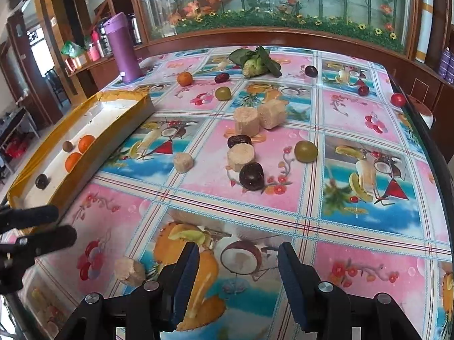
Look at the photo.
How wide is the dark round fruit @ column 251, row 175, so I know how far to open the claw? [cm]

Around 2.3 centimeters, I'd say.

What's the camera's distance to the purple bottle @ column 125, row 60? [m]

It's 0.424 meters away.

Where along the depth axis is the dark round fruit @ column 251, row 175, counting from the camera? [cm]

Around 18.9 centimeters.

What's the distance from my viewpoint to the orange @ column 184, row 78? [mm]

Somewhere near 361 millimeters.

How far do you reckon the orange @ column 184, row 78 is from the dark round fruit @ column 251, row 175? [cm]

About 30.1 centimeters apart.

